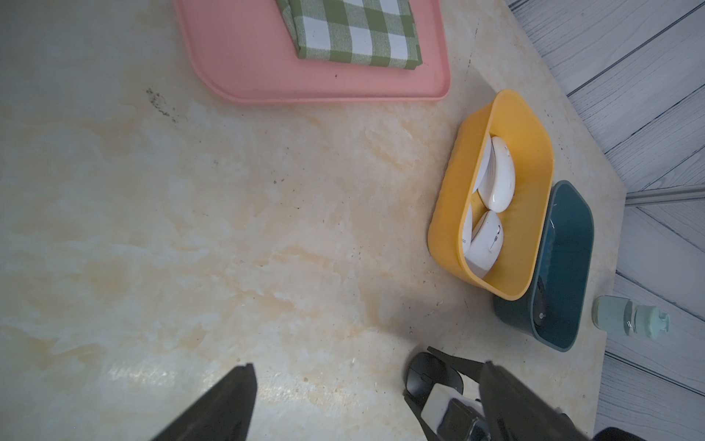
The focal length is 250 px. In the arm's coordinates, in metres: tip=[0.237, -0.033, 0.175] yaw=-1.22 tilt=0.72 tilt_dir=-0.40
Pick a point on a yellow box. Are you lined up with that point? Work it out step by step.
Yellow box: at (508, 120)
Where the gripper would land if lowered vertically: (273, 294)
Gap right in the image: about 0.306 m
Gap up in the image: about 0.203 m
Image right, in the arm's axes = (cos(yaw), sin(yaw)) = (cos(-1.22), sin(-1.22)) = (0.344, -0.939)
Image up, in the arm's axes = (-sin(yaw), cos(yaw)) = (0.939, 0.344)
Move = gap right * image right + gap up * image up = 0.306 * (0.344, -0.939) + 0.203 * (0.939, 0.344) = (0.296, -0.218) m
New position = tip + move = (0.237, -0.033) + (0.296, -0.218) = (0.533, -0.251) m
Distance to move = sqrt(0.296^2 + (-0.218)^2) = 0.368 m
Lined up (within 0.02 m)? 0.368 >= 0.02, so no
